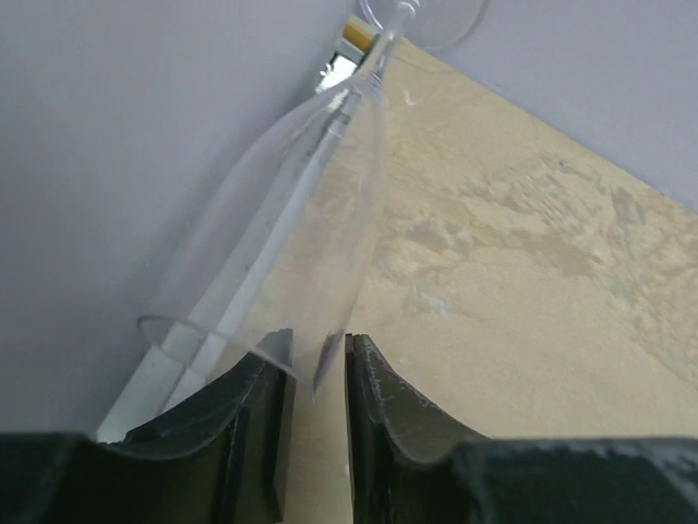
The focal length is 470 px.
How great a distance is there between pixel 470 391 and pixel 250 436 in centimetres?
12.1

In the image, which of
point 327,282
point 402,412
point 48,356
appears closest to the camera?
point 402,412

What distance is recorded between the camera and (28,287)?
0.096 metres

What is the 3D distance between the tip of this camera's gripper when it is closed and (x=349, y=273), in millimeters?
43

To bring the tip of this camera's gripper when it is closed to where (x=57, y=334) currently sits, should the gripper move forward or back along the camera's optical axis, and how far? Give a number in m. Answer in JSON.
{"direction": "back", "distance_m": 0.038}

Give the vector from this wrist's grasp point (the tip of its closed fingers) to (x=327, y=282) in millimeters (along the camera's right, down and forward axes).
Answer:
(1, -17, 31)

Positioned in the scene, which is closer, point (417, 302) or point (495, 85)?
point (417, 302)

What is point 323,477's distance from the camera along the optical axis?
0.154 meters

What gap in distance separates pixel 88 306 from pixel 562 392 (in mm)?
179

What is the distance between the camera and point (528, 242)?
0.223 meters

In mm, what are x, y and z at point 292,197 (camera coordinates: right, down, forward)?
(-22, -26, 186)

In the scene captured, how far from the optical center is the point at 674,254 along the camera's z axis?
252 mm

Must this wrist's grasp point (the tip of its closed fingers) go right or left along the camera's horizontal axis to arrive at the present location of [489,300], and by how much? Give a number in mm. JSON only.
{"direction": "right", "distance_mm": 69}

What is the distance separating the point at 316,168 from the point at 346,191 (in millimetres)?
16

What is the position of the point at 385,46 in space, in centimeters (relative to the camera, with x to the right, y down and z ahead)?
(1.9, -11.0, 24.0)

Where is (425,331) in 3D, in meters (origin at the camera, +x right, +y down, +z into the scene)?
(0.030, 0.028, 0.187)

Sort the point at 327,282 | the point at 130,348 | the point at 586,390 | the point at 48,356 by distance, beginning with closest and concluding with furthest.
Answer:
the point at 48,356 → the point at 130,348 → the point at 327,282 → the point at 586,390

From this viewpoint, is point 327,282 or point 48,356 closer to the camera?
point 48,356

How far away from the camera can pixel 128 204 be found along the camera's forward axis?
117 millimetres

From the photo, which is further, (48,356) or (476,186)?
(476,186)

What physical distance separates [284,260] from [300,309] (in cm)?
1.9

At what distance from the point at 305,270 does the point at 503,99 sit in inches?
6.20

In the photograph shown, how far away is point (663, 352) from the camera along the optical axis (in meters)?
0.223

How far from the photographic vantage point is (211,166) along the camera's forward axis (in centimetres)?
15.4

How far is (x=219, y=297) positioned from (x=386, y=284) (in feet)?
0.218

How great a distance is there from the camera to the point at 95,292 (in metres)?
0.118

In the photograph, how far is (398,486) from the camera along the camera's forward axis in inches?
1.86
